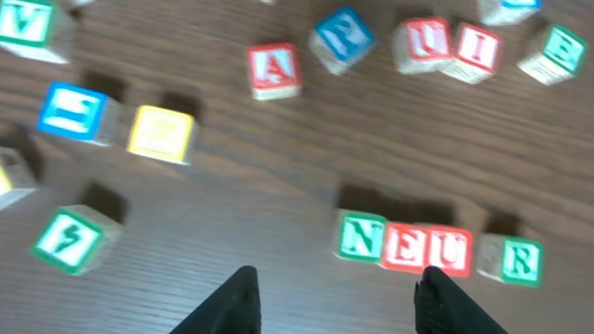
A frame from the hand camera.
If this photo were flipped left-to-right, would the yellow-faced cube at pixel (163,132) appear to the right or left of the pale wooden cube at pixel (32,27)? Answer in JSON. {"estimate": "left"}
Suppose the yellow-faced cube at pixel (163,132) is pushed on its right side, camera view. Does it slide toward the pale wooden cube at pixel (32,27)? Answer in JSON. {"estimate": "yes"}
